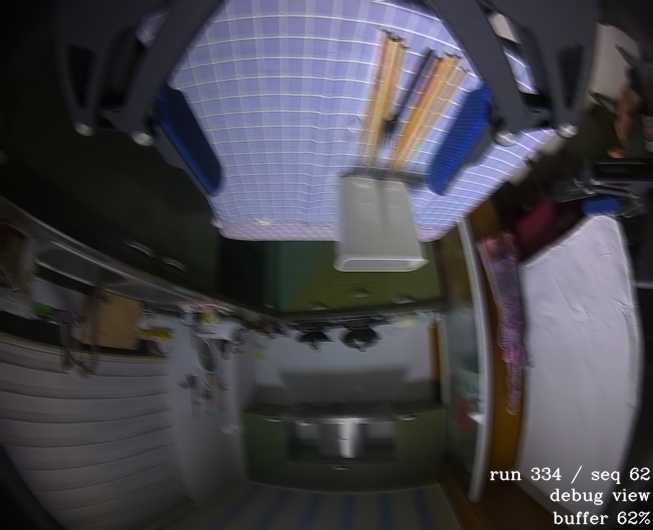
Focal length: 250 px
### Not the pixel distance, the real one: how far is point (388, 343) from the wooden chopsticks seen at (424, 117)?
Best guess: 7.3ft.

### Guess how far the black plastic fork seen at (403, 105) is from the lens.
0.9ft or so.

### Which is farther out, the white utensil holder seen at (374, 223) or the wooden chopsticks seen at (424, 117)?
Farther: the white utensil holder

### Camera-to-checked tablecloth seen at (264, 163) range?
Close to 1.2ft.

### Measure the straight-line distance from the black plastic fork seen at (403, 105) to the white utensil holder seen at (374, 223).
About 0.6ft, straight-line.

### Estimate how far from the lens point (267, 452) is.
It's about 5.6ft away.

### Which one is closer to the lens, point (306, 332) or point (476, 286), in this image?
I'd say point (476, 286).

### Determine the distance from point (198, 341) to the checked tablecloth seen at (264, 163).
I'd say 5.3ft.

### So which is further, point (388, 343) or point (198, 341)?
Point (388, 343) is farther.

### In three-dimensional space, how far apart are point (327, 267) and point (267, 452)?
roughly 5.8ft

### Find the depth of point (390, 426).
It's roughly 6.5ft from the lens.

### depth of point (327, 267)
Point (327, 267) sits about 6.5ft away.

